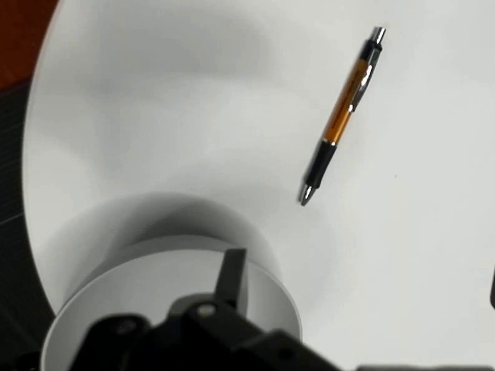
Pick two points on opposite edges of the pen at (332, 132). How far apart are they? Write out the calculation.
True size ≈ 13.8 cm
Edges: (300, 201), (383, 27)
Size in the image = √((383 − 300)² + (201 − 27)²) = 193 px
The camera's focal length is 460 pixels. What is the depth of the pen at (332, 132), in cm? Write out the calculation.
Depth = focal length × true size ÷ size in the image = 460 × 13.8 ÷ 193 = 32.9 cm
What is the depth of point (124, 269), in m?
0.34
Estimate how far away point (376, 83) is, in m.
0.34
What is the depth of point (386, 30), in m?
0.32
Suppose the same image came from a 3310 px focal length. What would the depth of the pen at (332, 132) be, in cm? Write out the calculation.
Depth = focal length × true size ÷ size in the image = 3310 × 13.8 ÷ 193 = 236.7 cm
